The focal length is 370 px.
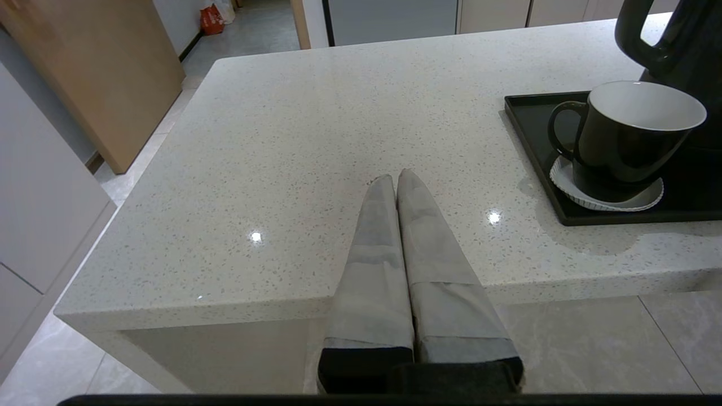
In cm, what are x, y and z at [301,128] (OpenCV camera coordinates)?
(-8.9, -12.5, 57.1)

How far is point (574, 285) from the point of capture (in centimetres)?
34.6

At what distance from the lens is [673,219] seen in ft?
1.219

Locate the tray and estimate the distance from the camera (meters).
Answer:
(536, 146), 0.466 meters

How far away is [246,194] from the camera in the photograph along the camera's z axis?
0.479 meters

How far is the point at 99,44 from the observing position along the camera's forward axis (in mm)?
2014

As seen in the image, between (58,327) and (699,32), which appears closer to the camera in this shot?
(699,32)

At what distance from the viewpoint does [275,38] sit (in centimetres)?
358.5

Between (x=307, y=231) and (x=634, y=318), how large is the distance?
112.5 centimetres

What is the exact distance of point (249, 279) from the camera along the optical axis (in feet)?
1.253

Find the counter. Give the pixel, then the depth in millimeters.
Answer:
(338, 140), 538 millimeters

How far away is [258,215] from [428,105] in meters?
0.315

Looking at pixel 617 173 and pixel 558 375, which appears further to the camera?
pixel 558 375

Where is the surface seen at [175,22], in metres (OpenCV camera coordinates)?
(-1.611, -1.646, 3.209)

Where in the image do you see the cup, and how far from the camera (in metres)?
(625, 140), 0.326 metres

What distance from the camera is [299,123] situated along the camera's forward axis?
583mm

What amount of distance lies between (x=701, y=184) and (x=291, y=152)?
19.69 inches

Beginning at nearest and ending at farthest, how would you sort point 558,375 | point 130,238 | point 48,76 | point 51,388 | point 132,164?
point 130,238
point 558,375
point 51,388
point 48,76
point 132,164

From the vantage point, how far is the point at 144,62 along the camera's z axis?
7.963 ft

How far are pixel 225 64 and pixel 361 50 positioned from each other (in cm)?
29.0
